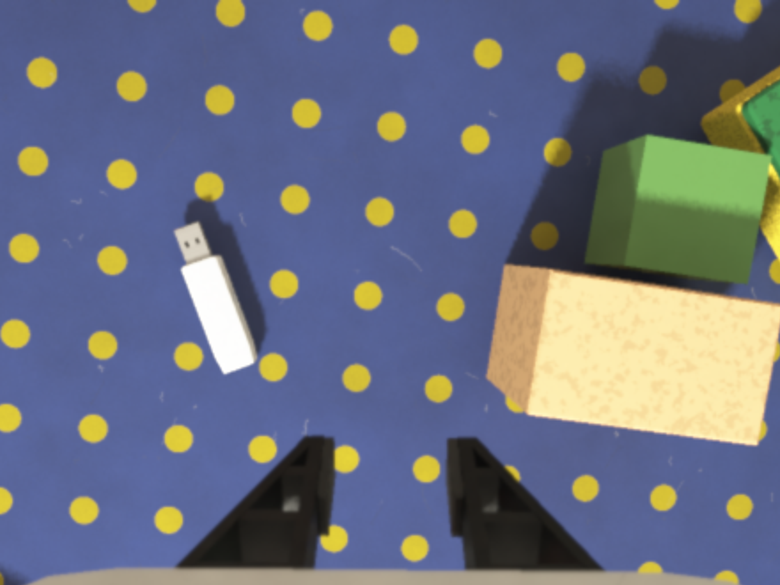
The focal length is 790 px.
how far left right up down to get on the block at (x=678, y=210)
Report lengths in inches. right 3.3; up 0.2
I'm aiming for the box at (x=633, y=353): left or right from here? right
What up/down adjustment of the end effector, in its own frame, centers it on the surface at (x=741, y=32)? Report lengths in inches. up 1.9
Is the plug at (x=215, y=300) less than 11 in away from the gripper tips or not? yes
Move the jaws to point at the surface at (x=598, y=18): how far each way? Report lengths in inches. right 2.7; up 2.1
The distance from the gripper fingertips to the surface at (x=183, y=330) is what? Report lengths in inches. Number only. 5.9
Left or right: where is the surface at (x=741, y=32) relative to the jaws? right
